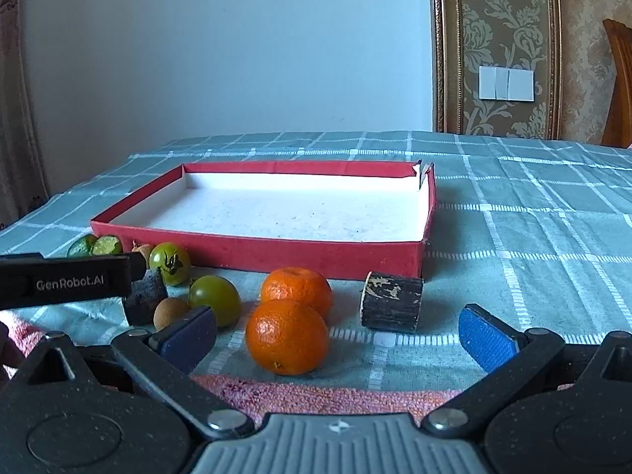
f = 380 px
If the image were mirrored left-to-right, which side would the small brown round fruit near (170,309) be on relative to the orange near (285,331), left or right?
right

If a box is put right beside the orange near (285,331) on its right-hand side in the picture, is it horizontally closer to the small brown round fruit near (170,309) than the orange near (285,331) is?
no

